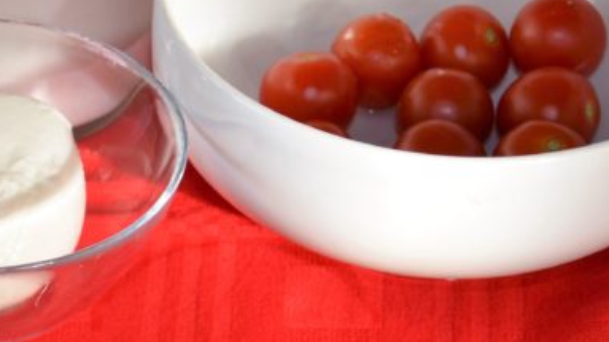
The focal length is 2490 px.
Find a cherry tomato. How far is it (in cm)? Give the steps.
Location: (446, 101)
Opposite edges: (399, 97), (492, 107)
Size in the image = sqrt((492 - 399)**2 + (107 - 97)**2) = 94 px
True size ~ 2.6 cm
Distance from the camera = focal length * true size / size in the image = 2490 * 2.6 / 94 = 68.9 cm
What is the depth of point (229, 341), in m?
0.691
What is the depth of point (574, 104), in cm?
69.8
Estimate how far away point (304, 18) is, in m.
0.762
